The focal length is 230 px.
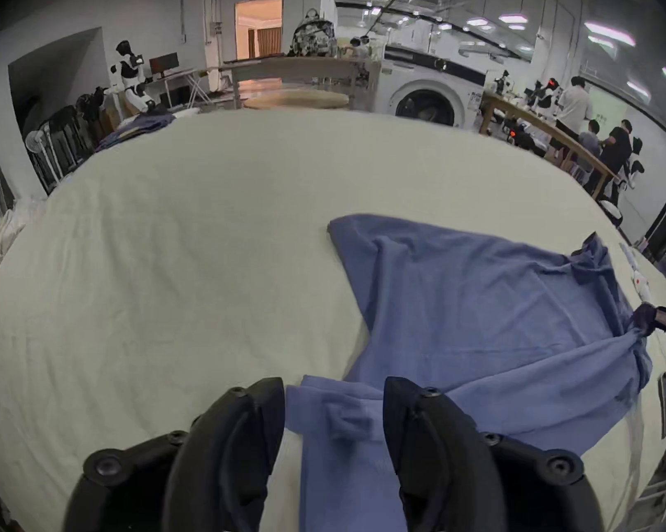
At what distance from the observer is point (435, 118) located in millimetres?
1092

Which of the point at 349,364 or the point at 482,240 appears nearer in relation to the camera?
the point at 349,364

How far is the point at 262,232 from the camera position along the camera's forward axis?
0.260 meters

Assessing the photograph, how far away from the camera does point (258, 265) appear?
0.753 feet

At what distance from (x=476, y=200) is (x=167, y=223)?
486 millimetres

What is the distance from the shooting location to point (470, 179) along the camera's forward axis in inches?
16.14

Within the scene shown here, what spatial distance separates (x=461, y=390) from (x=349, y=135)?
0.529 meters

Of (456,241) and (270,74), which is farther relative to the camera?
(270,74)

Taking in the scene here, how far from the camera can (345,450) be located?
131 mm

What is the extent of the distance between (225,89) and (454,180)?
5.904m

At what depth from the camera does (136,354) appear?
15.3 cm

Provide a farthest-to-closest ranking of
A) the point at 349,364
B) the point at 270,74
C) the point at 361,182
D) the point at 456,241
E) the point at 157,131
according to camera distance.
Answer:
the point at 270,74 > the point at 157,131 > the point at 361,182 > the point at 456,241 > the point at 349,364

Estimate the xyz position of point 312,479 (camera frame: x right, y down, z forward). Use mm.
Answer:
(-13, 146, 116)

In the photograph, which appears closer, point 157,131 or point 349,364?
point 349,364

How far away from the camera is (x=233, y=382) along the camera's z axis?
0.157m

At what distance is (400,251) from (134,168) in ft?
1.828

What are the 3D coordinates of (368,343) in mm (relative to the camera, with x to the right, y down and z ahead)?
(29, 64, 184)

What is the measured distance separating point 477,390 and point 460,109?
4.679 ft

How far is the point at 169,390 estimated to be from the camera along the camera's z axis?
141mm

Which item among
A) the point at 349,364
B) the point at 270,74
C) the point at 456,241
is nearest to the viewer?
the point at 349,364

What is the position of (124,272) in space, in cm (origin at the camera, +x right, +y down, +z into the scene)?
(-24.4, 0.4, 20.4)

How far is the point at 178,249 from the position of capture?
0.232 metres

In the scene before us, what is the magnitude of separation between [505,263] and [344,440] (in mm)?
272
